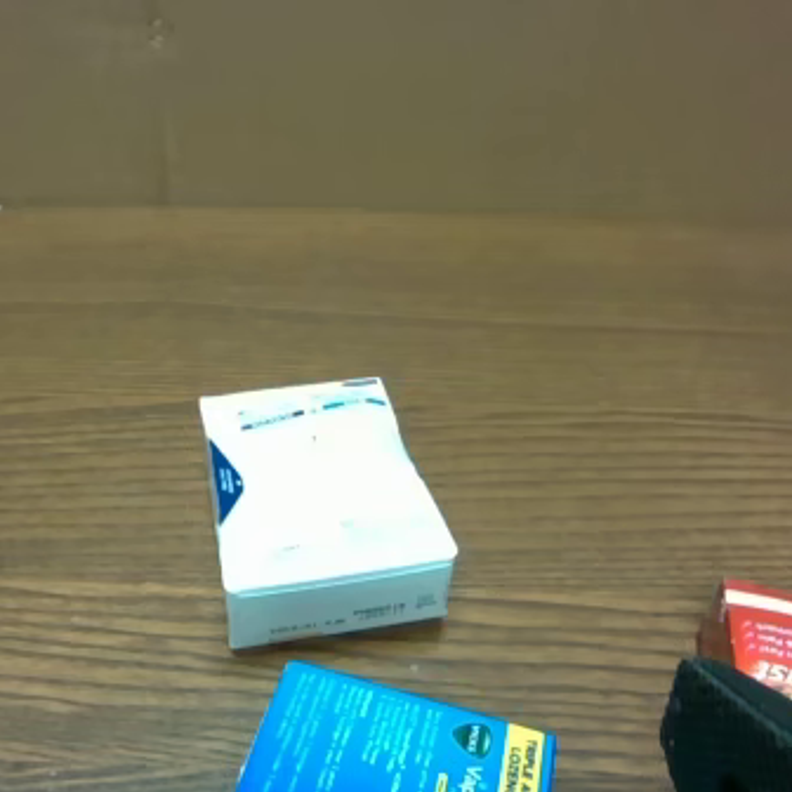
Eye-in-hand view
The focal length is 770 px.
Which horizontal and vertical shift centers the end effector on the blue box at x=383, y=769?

2.5cm to the right / 10.2cm down

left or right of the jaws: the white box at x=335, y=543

right

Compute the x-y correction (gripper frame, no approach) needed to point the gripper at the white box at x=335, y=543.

1.5cm to the right / 7.5cm down

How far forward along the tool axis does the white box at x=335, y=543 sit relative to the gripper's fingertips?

about 14.9cm

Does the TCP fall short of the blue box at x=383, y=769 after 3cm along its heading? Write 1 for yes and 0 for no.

1

